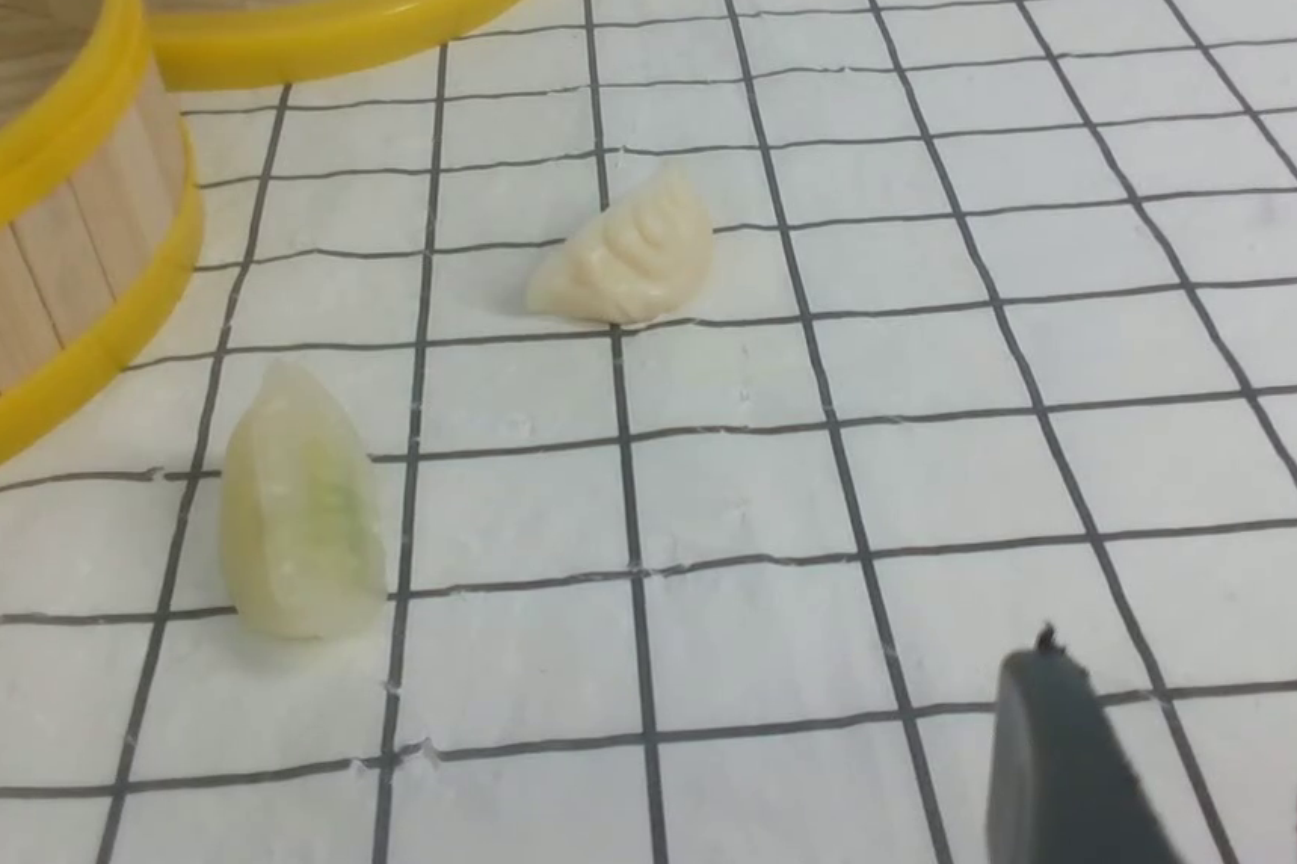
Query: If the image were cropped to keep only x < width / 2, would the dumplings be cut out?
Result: no
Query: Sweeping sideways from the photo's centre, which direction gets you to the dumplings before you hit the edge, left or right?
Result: left
